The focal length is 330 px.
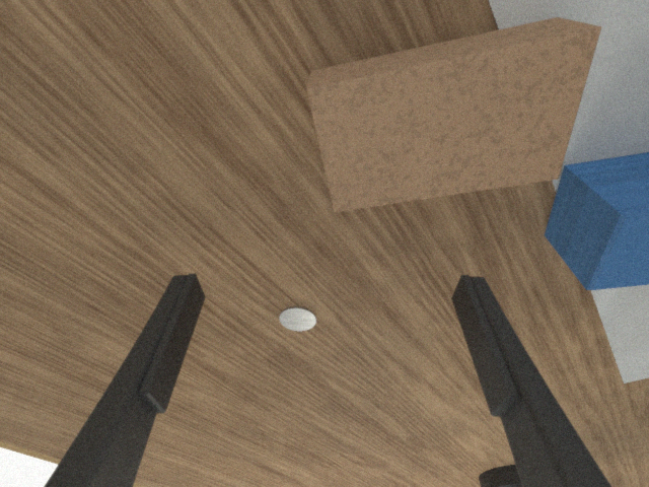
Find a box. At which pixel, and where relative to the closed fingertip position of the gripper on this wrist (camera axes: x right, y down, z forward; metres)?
(452, 114), offset (0.038, -0.053, -0.001)

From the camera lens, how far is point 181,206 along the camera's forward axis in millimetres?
155

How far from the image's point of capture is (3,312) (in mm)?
215

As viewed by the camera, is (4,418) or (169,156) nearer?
(169,156)

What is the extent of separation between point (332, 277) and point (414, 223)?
5.5 cm

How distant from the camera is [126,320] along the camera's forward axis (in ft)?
0.709

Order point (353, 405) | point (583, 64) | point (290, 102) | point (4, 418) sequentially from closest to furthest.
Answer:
point (583, 64), point (290, 102), point (353, 405), point (4, 418)

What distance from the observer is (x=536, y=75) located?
0.302ft

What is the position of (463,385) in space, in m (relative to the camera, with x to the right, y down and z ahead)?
(0.110, 0.112, 0.257)

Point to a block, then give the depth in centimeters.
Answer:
(603, 221), 11.5 centimeters

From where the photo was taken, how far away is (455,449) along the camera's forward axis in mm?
346

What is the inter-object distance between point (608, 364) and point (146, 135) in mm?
320

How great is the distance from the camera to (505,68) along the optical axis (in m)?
0.091

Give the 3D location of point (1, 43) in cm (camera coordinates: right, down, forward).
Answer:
(-11.3, -7.0, 11.3)

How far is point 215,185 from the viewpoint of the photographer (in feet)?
0.483

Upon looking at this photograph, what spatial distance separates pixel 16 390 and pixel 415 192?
381 mm

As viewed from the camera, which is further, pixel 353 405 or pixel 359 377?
pixel 353 405

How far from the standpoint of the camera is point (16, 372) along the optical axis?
0.268 m

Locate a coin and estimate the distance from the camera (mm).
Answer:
[297, 319], 206 mm

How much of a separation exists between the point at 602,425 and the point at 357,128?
370 millimetres
